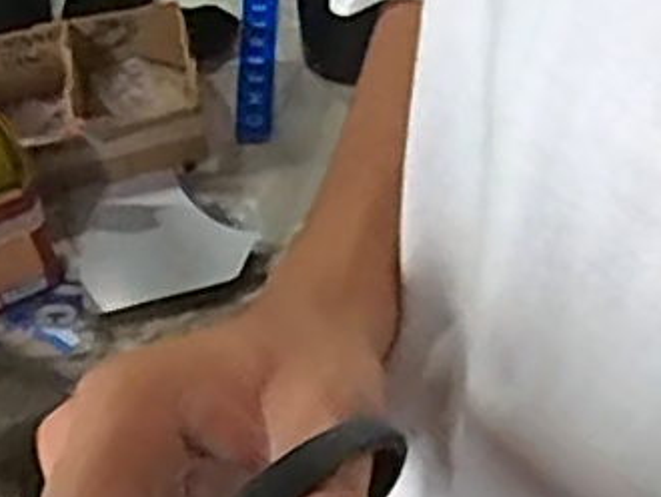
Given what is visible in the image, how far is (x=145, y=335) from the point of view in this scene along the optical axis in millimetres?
725

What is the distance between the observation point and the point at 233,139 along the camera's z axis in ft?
2.70

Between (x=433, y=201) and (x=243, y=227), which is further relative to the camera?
(x=243, y=227)

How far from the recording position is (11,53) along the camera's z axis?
81.5 centimetres

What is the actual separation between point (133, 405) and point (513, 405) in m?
0.10

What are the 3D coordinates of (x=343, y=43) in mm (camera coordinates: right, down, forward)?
(10, -155, 850)

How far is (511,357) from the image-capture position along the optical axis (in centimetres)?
27.7

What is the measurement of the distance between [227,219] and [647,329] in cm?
54.8

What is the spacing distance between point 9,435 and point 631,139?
1.762 feet

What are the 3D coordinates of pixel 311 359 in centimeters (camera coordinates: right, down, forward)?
(-0.5, 2.6, 26.2)

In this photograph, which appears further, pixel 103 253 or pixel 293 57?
pixel 293 57

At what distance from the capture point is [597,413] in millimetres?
264

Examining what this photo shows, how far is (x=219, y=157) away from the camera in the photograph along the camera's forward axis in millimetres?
815

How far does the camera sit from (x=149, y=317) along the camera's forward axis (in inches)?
28.70

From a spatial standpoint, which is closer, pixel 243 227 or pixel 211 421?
pixel 211 421

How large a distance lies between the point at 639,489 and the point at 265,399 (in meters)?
0.09

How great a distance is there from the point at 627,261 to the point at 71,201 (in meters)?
0.59

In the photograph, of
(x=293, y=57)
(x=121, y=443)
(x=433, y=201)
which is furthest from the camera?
(x=293, y=57)

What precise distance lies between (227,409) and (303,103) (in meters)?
0.61

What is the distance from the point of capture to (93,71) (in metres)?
0.83

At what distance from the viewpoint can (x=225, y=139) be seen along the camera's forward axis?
82.3cm

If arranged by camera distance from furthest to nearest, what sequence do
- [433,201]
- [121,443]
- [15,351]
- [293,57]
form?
[293,57]
[15,351]
[433,201]
[121,443]

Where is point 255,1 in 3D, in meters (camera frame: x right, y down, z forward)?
(-0.062, -0.202, 0.916)
